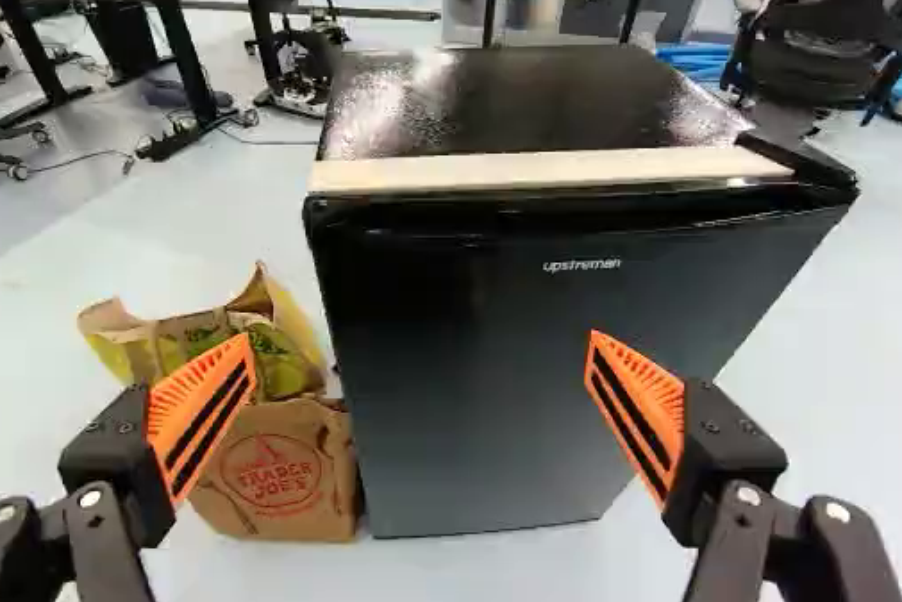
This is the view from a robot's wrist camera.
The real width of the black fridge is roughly 442 mm.
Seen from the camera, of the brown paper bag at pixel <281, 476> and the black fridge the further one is the brown paper bag.
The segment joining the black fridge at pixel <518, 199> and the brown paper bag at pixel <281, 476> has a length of 686 mm.
